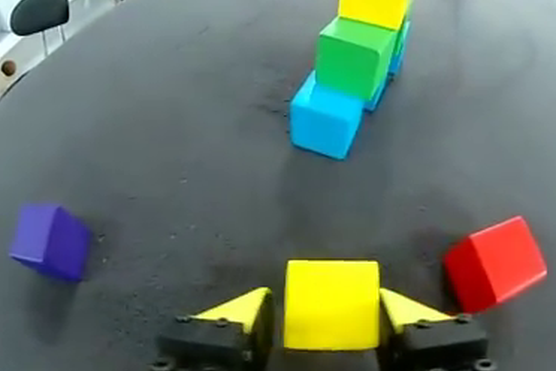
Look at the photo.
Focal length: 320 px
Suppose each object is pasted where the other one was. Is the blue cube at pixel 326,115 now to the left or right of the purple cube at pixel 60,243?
left

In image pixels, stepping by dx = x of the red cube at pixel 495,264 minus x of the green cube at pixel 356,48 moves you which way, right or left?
right

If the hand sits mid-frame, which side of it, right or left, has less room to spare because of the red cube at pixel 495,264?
right

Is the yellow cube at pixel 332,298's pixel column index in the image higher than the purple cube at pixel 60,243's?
yes

